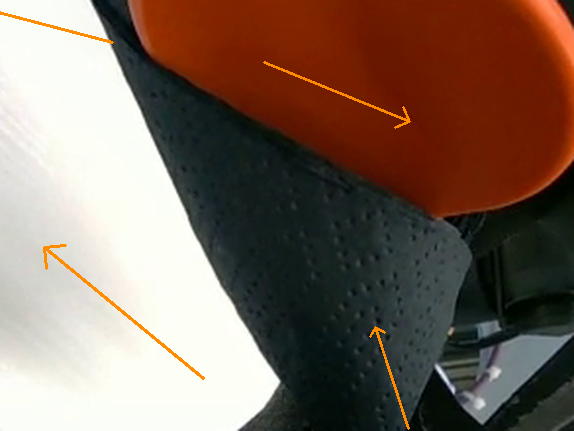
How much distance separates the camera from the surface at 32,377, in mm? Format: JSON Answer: {"result_mm": 296}
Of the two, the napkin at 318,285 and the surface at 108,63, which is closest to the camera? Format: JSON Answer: {"result": "napkin at 318,285"}
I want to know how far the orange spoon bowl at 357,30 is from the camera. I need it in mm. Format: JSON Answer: {"result_mm": 78}
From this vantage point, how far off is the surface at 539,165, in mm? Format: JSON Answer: {"result_mm": 86}
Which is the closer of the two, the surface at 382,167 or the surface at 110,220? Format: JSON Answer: {"result": "surface at 382,167"}
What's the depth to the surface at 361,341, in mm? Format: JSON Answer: {"result_mm": 92}
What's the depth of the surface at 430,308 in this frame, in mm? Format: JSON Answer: {"result_mm": 95}
